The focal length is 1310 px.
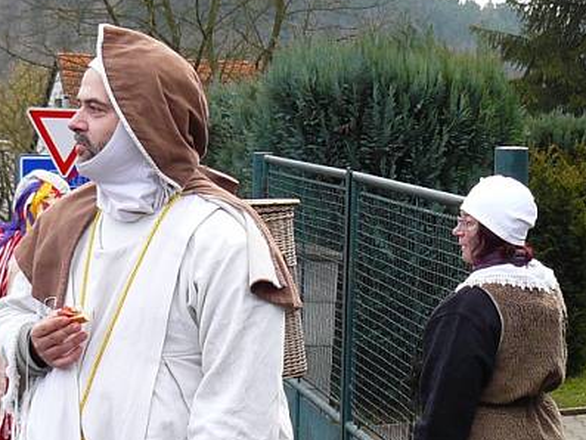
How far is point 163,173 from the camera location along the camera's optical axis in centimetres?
285

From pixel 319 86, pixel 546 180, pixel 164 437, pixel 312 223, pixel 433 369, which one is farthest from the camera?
pixel 546 180

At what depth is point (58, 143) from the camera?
32.8 ft

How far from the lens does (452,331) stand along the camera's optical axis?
157 inches

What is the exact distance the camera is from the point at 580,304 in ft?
37.8

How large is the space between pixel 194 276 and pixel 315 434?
491cm

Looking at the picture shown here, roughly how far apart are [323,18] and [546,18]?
12.4 metres

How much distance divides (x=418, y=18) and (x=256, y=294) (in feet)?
38.3

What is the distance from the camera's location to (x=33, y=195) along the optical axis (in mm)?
5172

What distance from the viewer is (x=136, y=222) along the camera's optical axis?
2.88 metres

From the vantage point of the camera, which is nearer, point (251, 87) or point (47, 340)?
point (47, 340)

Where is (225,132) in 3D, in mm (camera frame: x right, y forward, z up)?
(-669, 13002, 865)

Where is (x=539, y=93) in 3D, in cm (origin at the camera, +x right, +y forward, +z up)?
(638, 3401, 327)

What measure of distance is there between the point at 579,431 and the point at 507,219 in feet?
20.2

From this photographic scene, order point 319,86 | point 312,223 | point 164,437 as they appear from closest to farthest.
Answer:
point 164,437 < point 312,223 < point 319,86

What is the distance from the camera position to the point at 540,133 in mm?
20405

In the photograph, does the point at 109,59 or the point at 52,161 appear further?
the point at 52,161

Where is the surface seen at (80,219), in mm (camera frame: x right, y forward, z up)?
(-481, 2979, 1)

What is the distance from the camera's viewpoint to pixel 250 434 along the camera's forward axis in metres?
2.66

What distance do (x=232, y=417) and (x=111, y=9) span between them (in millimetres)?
20211

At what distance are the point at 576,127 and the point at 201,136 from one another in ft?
60.6

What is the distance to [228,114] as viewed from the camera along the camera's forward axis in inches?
503

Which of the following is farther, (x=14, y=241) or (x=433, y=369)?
(x=14, y=241)
